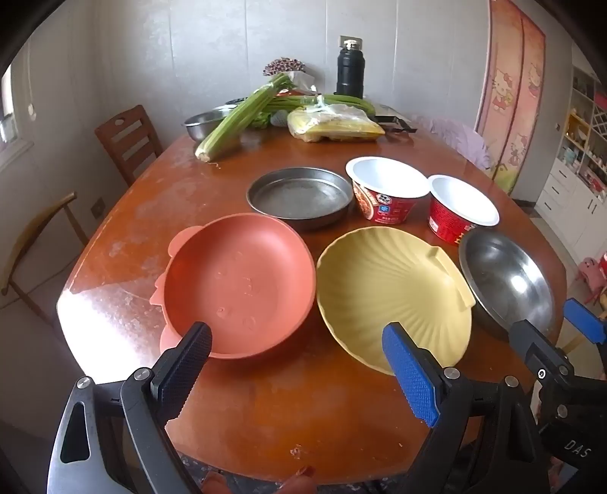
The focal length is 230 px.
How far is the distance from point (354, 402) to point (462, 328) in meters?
0.106

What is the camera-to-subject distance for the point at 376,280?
0.693 feet

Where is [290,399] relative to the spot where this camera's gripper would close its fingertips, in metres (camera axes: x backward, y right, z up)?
(-0.015, -0.006, -0.065)

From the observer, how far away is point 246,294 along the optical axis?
0.668 feet

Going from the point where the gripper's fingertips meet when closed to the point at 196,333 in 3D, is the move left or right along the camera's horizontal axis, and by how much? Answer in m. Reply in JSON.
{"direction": "left", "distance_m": 0.046}

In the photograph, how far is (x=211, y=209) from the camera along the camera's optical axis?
1.008 feet

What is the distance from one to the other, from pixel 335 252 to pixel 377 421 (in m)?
0.148

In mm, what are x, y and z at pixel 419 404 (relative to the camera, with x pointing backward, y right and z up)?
(-64, 43, -52)

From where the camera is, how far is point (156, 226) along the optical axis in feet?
0.941

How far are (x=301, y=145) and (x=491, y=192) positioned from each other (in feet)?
1.429

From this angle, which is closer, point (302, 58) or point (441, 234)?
point (441, 234)

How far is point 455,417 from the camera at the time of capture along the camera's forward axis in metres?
0.045

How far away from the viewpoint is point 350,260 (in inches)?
8.62

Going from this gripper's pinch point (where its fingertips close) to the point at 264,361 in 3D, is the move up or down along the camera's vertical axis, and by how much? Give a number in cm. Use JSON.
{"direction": "down", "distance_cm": 4.3}

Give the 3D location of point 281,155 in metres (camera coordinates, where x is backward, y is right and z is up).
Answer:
(-0.427, -0.034, 0.204)

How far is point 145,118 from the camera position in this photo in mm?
910

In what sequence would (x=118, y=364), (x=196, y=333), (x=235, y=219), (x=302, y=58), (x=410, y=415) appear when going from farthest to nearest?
(x=302, y=58), (x=235, y=219), (x=118, y=364), (x=410, y=415), (x=196, y=333)

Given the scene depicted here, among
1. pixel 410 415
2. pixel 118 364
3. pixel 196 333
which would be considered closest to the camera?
pixel 196 333

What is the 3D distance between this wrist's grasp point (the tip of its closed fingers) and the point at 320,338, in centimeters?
5.9

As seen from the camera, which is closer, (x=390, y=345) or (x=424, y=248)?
(x=390, y=345)

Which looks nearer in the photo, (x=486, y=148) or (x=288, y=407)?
(x=288, y=407)

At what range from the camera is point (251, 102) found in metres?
0.452

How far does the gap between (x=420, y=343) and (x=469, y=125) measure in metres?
1.802

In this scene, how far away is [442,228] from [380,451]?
0.248 m

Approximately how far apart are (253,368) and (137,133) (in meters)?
1.305

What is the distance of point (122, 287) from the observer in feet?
0.704

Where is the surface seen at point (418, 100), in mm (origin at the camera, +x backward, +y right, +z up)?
(-1039, 724, 966)
